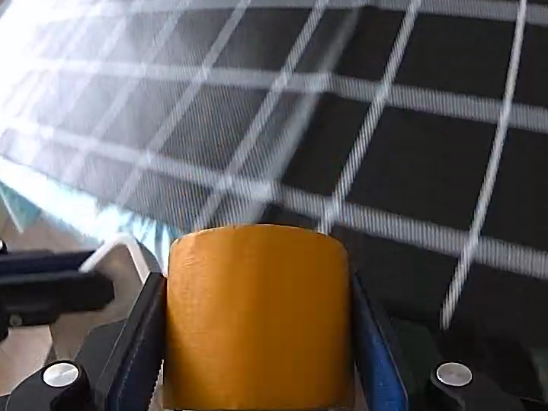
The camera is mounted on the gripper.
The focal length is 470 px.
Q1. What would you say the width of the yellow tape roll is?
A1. Looks like 42mm.

